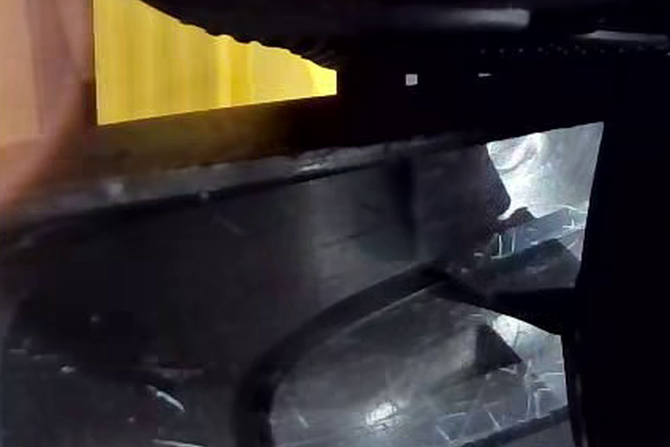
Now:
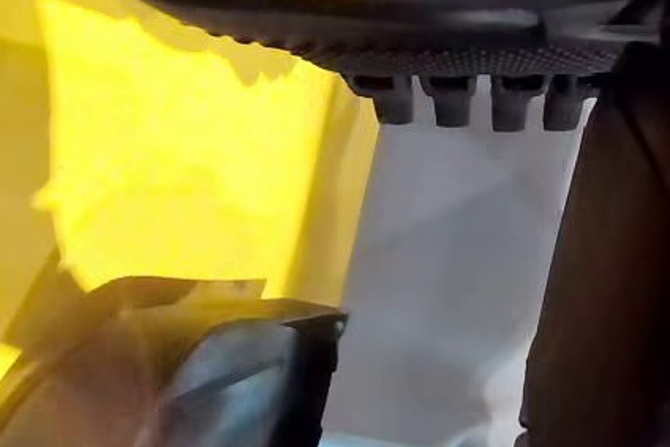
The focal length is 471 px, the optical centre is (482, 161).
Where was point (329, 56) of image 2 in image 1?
on the gripper
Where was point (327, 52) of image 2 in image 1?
on the gripper
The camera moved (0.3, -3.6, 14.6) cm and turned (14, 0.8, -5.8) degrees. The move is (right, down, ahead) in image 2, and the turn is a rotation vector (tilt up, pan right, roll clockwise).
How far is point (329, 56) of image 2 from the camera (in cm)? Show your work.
Match in image 1: it moves with the camera, so can't triangulate
Estimated depth ≈ 7.7 cm
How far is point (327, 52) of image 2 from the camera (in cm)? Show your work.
Match in image 1: it moves with the camera, so can't triangulate
Estimated depth ≈ 7.4 cm
